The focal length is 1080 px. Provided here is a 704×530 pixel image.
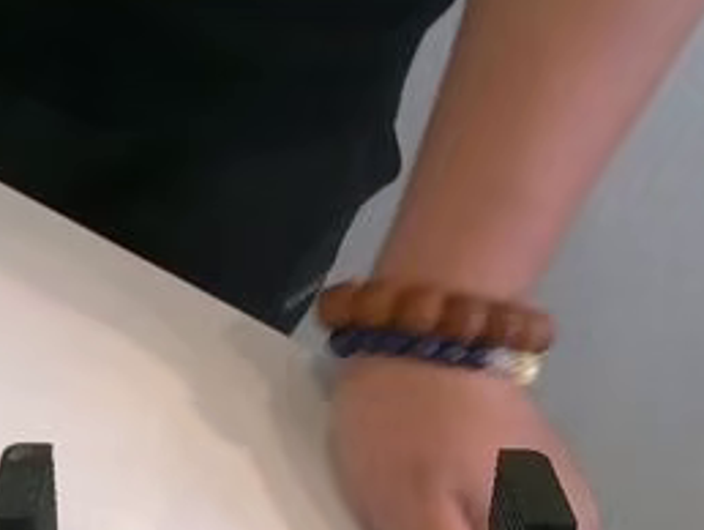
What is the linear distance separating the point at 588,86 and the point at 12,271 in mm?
200

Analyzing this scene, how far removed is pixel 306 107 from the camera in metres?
0.481

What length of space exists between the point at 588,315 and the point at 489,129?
107.8cm

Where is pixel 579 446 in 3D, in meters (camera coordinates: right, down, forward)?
(0.284, 0.229, 1.445)

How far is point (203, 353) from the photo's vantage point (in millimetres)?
378

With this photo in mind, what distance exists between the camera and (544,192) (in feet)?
1.041

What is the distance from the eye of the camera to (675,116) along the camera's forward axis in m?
1.241

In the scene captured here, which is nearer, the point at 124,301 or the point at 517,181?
the point at 517,181

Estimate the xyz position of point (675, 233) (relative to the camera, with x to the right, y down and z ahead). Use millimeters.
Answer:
(366, -39, 1298)

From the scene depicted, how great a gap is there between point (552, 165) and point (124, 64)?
0.206 metres

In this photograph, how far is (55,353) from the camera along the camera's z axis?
34.3 cm

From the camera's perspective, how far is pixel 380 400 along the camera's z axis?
1.061ft

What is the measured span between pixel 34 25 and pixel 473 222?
224 mm

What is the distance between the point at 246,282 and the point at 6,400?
22.8 centimetres

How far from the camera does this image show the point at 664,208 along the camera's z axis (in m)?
1.287

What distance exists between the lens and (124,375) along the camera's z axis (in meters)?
0.350

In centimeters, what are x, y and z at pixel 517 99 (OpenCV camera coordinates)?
(4.6, -4.7, 31.4)

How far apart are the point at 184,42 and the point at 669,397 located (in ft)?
3.553

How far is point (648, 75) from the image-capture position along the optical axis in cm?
31.9
